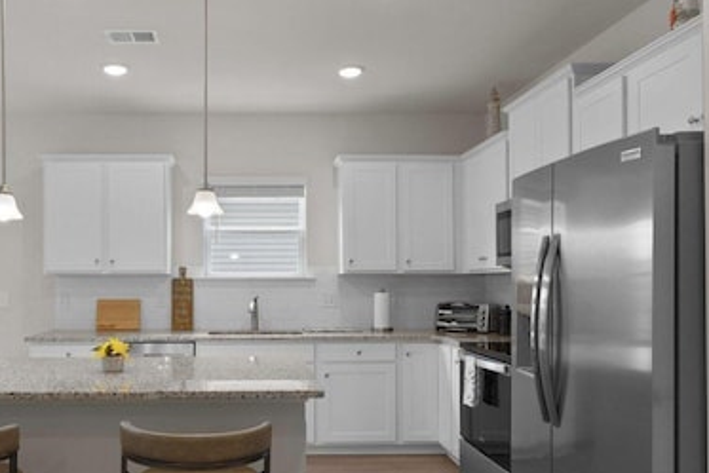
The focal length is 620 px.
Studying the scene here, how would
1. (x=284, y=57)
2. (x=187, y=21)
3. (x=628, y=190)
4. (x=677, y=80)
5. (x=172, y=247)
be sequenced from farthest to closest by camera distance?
(x=172, y=247)
(x=284, y=57)
(x=187, y=21)
(x=677, y=80)
(x=628, y=190)

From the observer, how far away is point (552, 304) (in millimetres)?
2479

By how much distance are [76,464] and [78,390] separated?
48cm

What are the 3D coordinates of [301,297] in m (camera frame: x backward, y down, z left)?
(-5.33, 0.53, 0.47)

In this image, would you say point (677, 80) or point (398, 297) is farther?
point (398, 297)

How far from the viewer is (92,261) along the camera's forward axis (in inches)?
185

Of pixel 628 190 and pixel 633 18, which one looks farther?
pixel 633 18

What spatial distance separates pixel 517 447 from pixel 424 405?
6.32 ft

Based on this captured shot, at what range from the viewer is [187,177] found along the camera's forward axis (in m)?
5.21

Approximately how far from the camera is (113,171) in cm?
477

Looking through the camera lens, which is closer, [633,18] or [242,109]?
[633,18]

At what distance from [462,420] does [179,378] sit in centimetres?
239

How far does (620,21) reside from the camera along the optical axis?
389 cm

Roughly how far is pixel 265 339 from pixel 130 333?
1102 millimetres

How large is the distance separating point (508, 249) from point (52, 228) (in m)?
3.39

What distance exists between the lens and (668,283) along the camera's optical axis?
2.08 metres

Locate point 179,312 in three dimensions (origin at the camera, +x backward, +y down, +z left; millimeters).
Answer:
(-5067, 644, 1486)

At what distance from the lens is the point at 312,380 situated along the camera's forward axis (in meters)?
2.45

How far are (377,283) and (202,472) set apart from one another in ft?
11.9

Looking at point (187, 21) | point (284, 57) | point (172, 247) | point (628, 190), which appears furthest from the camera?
point (172, 247)

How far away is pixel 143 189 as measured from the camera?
4797 millimetres

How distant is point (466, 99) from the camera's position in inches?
208

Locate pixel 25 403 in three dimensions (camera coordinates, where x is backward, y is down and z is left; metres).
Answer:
(-2.27, 0.67, 1.32)
